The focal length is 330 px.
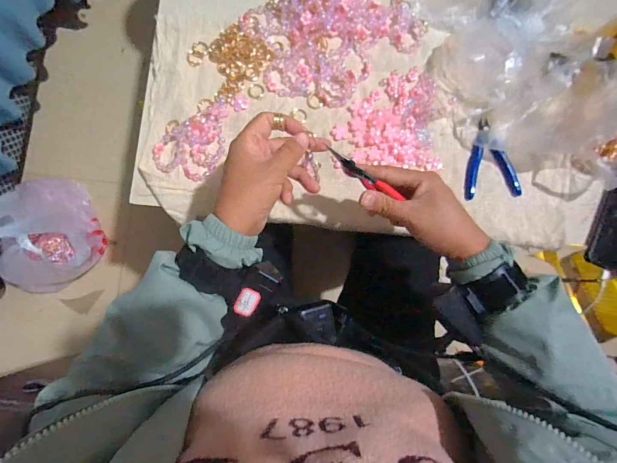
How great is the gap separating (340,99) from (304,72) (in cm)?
6.5

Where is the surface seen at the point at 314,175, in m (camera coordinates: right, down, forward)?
(0.007, -0.065, 0.388)

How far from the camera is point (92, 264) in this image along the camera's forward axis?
0.924 m

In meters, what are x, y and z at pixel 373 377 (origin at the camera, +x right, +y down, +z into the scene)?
(0.059, 0.134, 0.308)

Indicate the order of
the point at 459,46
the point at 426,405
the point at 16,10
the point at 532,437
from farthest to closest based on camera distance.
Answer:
the point at 16,10 → the point at 459,46 → the point at 426,405 → the point at 532,437

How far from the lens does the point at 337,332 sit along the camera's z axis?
459 millimetres

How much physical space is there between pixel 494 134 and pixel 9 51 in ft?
3.405

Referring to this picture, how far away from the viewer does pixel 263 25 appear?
48.6cm

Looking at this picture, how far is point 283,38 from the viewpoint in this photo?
0.483m

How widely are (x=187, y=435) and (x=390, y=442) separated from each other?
0.450 ft

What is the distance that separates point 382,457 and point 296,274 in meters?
0.423

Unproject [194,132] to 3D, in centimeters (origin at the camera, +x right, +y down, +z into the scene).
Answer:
(-15.5, -13.5, 45.4)

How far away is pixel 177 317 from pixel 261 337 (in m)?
0.173

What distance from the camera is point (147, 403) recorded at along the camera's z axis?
24.8cm

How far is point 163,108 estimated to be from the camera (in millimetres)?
467

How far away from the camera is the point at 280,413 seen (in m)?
0.246

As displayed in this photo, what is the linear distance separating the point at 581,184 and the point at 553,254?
63.4 cm

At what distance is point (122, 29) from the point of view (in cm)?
102.4

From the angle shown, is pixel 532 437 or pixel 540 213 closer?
pixel 532 437

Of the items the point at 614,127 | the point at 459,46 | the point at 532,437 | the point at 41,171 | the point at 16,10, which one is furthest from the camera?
the point at 41,171

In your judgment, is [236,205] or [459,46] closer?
[236,205]

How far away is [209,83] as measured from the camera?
480 mm

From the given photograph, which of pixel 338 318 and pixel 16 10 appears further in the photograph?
pixel 16 10
